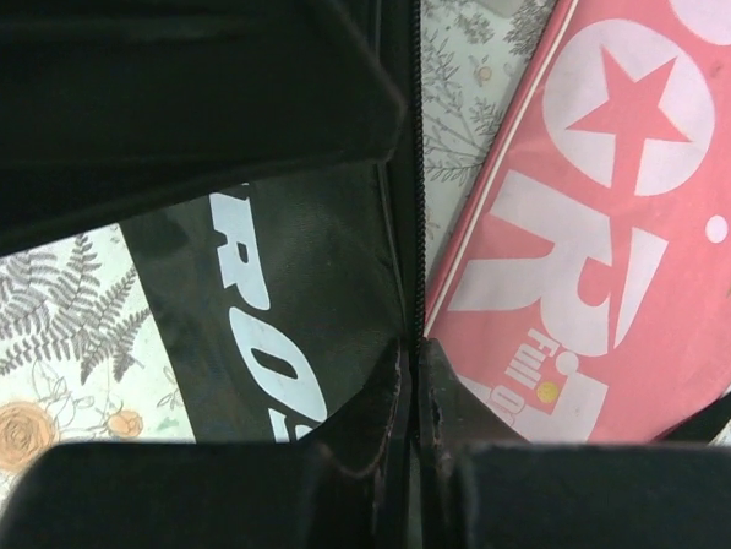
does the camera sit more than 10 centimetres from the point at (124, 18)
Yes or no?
no
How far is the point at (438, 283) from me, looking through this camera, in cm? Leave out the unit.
29.5
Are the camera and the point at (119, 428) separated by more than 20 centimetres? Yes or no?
yes
